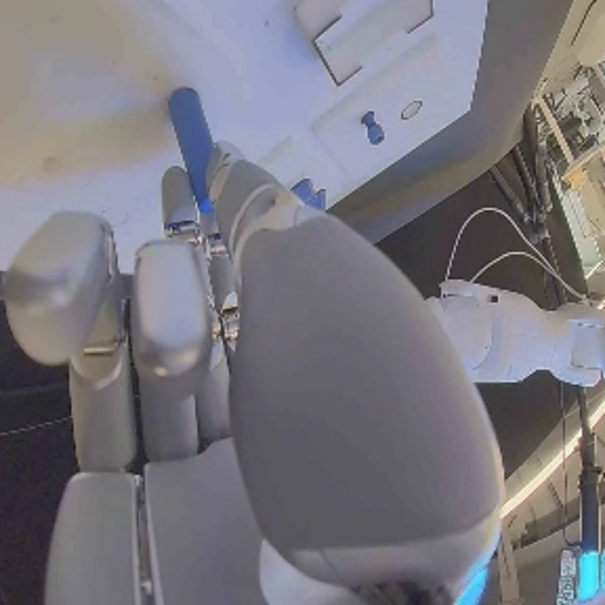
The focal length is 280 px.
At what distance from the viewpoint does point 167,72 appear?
0.109 metres

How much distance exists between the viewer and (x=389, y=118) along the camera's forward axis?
0.735 feet

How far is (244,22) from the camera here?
0.105 metres

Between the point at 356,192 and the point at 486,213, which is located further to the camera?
the point at 486,213

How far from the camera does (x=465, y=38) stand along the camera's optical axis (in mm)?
166

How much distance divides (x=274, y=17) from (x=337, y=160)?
6.10 inches

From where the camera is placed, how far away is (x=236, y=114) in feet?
0.512

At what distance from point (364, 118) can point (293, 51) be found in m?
0.092

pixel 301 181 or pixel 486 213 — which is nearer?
pixel 301 181

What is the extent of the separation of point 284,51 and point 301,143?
8.2cm

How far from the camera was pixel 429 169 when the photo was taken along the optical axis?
0.408m

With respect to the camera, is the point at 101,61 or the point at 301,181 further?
the point at 301,181

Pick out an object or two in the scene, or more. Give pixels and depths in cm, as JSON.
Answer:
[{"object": "small blue pin", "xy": [192, 143], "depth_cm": 11.5}]

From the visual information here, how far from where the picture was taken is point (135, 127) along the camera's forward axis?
126mm

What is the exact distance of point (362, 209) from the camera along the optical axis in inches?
17.00

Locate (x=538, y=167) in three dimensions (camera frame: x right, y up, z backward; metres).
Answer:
(0.601, 0.251, -0.536)

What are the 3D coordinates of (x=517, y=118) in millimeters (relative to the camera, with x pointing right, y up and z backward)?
(399, 254, -385)

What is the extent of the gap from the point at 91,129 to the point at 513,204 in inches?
33.19
